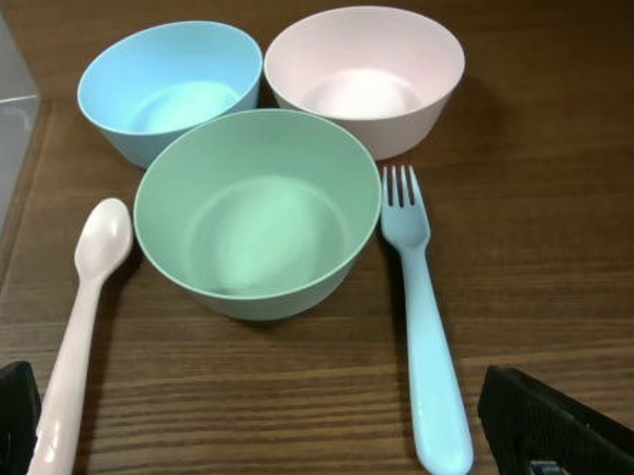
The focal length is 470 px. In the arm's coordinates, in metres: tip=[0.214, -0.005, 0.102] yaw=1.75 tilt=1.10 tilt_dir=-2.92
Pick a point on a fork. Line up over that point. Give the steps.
Fork: pixel (439, 412)
Spot straight below the gripper: below the picture
Gap right in the picture ~ 0.059 m
Gap up in the picture ~ 0.024 m
Picture right, in the arm's axes = (cos(yaw), sin(yaw)) = (cos(1.75), sin(1.75)) = (-0.178, 0.984)
Picture up, in the arm's axes = (-sin(yaw), cos(yaw)) = (-0.984, -0.178)
Move = gap right * picture right + gap up * picture up = 0.059 * (-0.178, 0.984) + 0.024 * (-0.984, -0.178) = (-0.034, 0.054) m
Target = tip + move = (0.214, -0.005) + (-0.034, 0.054) = (0.180, 0.049) m
Distance to move = sqrt((-0.034)**2 + 0.054**2) = 0.064 m
Lined up before moving (within 0.02 m)? 0.064 >= 0.02, so no
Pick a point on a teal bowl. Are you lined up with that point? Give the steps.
Teal bowl: pixel (257, 206)
Spot straight below the gripper: below the picture
Gap right in the picture ~ -0.020 m
Gap up in the picture ~ 0.147 m
Picture right, in the arm's axes = (cos(yaw), sin(yaw)) = (cos(1.75), sin(1.75)) = (-0.178, 0.984)
Picture up, in the arm's axes = (-sin(yaw), cos(yaw)) = (-0.984, -0.178)
Move = gap right * picture right + gap up * picture up = -0.020 * (-0.178, 0.984) + 0.147 * (-0.984, -0.178) = (-0.141, -0.046) m
Target = tip + move = (0.214, -0.005) + (-0.141, -0.046) = (0.073, -0.051) m
Distance to move = sqrt((-0.141)**2 + (-0.046)**2) = 0.148 m
Lined up (within 0.02 m)? 0.148 >= 0.02, so no
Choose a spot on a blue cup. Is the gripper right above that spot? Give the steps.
Blue cup: pixel (172, 77)
Spot straight below the gripper: below the picture
Gap right in the picture ~ -0.087 m
Gap up in the picture ~ 0.269 m
Picture right, in the arm's axes = (cos(yaw), sin(yaw)) = (cos(1.75), sin(1.75)) = (-0.178, 0.984)
Picture up, in the arm's axes = (-sin(yaw), cos(yaw)) = (-0.984, -0.178)
Move = gap right * picture right + gap up * picture up = -0.087 * (-0.178, 0.984) + 0.269 * (-0.984, -0.178) = (-0.249, -0.133) m
Target = tip + move = (0.214, -0.005) + (-0.249, -0.133) = (-0.035, -0.138) m
Distance to move = sqrt((-0.249)**2 + (-0.133)**2) = 0.282 m
Lined up (within 0.02 m)? 0.282 >= 0.02, so no
